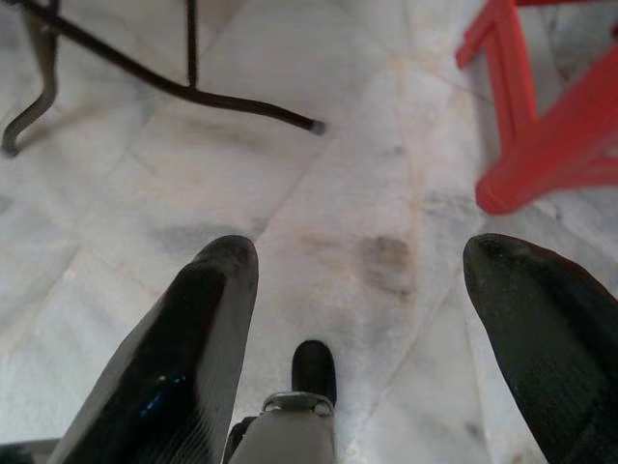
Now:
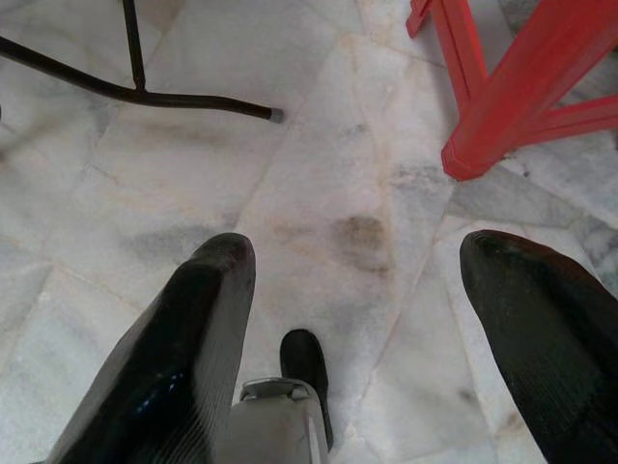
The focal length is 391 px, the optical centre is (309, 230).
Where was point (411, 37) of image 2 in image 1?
[459, 67]
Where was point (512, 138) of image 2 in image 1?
[552, 181]
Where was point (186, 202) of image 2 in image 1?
[219, 201]
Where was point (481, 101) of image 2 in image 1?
[527, 141]
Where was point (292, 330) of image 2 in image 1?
[307, 340]
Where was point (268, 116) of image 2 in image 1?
[309, 127]
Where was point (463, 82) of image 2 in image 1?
[508, 120]
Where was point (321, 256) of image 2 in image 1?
[344, 271]
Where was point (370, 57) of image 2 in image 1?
[415, 82]
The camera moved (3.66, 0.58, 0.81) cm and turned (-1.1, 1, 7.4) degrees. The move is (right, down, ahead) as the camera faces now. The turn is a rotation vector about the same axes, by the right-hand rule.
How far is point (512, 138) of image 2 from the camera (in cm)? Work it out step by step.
Match in image 1: (552, 181)
Lens distortion: small
Corrected for the turn = (552, 181) rotated by (1.1, -1, -7.4) degrees = (535, 144)
Parallax in x = 535 - 512 = 23 px
Pixels from centre = 535 - 309 = 226 px
Depth = (focal length * move right - pixels from centre * move ahead) / parallax = (391 * 3.66 - 226 * 0.81) / 23 = (1431.06 - 183.06) / 23 = 1248 / 23 = 54.3 cm
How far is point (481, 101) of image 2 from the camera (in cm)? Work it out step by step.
Match in image 1: (527, 141)
Lens distortion: small
Corrected for the turn = (527, 141) rotated by (1.1, -1, -7.4) degrees = (506, 107)
Parallax in x = 506 - 481 = 25 px
Pixels from centre = 506 - 309 = 197 px
Depth = (focal length * move right - pixels from centre * move ahead) / parallax = (391 * 3.66 - 197 * 0.81) / 25 = (1431.06 - 159.57) / 25 = 1271.49 / 25 = 50.9 cm
